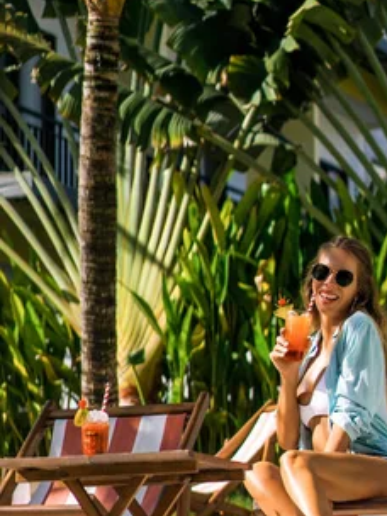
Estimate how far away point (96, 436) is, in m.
5.586
